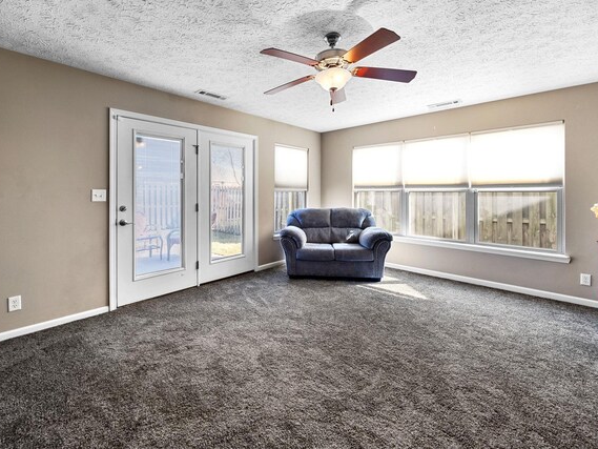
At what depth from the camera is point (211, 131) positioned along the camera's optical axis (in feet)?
14.1

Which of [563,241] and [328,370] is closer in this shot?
[328,370]

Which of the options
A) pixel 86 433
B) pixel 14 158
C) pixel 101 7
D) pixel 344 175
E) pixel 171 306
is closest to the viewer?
pixel 86 433

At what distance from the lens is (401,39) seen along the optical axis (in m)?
2.61

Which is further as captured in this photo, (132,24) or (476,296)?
(476,296)

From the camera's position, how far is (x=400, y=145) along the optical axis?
5242 millimetres

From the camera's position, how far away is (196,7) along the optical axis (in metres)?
2.14

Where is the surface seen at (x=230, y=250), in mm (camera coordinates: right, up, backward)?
(-1022, -388, -4682)

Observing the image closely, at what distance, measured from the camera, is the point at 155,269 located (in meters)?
3.76

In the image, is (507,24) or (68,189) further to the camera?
(68,189)

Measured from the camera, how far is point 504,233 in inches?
171

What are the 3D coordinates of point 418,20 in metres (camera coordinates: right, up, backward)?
(0.87, 1.49, -2.36)

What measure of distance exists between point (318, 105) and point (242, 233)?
217 cm

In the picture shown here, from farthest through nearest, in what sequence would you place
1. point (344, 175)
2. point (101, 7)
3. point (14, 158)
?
point (344, 175) → point (14, 158) → point (101, 7)

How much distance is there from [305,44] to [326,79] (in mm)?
507

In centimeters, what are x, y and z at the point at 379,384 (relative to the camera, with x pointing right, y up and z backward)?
(52, -104, -210)

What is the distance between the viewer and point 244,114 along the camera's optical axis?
4.76 meters

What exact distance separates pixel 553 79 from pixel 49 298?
5.56 m

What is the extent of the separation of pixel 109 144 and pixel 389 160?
13.4ft

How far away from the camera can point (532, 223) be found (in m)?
4.15

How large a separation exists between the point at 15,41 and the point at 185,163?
1.85 metres

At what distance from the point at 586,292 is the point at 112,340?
494 centimetres

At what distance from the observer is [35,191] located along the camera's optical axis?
2.79m
